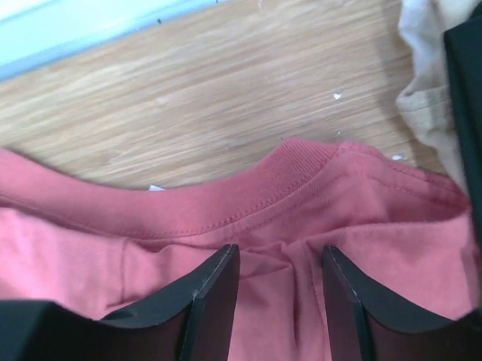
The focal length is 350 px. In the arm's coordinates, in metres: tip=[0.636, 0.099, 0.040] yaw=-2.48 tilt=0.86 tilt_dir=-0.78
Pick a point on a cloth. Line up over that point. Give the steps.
Cloth: at (90, 248)
Going straight down, the gripper lands at: (280, 253)
Offset right in the picture ≈ -0.084 m
Offset up in the picture ≈ 0.001 m
Picture right, in the arm's axes = (cos(yaw), sin(yaw)) = (cos(-2.48), sin(-2.48)) = (-0.789, -0.614)
Picture up, in the arm's axes = (-sin(yaw), cos(yaw)) = (0.614, -0.789)
Move = offset right × picture right + offset up × picture up = -0.084 × (-0.789, -0.614) + 0.001 × (0.614, -0.789) = (0.067, 0.051) m
New position = tip + move = (0.636, 0.099) + (0.067, 0.051) = (0.703, 0.150) m
Distance to move = √(0.067² + 0.051²) = 0.084 m
Lined up before moving (within 0.02 m)? 0.084 ≥ 0.02, so no
